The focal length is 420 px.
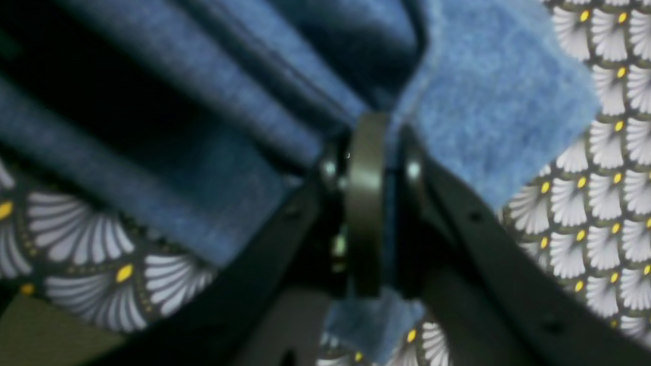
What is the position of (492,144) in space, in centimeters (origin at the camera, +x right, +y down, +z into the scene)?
(6.2, -1.4, 14.5)

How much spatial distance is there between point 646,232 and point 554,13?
0.456ft

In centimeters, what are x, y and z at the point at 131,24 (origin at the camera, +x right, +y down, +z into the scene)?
(-5.0, -4.2, 11.9)

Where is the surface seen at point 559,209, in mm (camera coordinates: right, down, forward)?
(123, 14, 202)

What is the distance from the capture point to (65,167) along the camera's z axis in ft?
0.477

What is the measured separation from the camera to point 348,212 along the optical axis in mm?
90

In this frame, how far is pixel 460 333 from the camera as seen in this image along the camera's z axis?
0.250 ft

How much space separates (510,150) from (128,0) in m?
0.128

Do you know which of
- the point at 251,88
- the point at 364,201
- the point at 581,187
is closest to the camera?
the point at 364,201

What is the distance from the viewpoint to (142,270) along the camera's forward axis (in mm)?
156

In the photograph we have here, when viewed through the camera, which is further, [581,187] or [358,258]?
[581,187]

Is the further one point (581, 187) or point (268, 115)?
point (581, 187)

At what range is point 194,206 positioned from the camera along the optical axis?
154mm

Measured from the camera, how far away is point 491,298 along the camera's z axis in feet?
0.200

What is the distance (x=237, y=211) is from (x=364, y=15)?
8.0 centimetres

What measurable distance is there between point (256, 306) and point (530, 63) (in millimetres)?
126

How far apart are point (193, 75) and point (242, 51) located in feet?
0.051

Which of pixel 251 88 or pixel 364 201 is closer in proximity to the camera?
pixel 364 201

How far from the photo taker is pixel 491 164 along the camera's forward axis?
0.484 feet

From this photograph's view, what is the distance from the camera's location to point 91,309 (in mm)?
153

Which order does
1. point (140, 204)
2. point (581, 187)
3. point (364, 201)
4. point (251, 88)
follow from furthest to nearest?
1. point (581, 187)
2. point (140, 204)
3. point (251, 88)
4. point (364, 201)

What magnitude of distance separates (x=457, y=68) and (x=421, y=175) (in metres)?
0.062

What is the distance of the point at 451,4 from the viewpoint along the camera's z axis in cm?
13.5
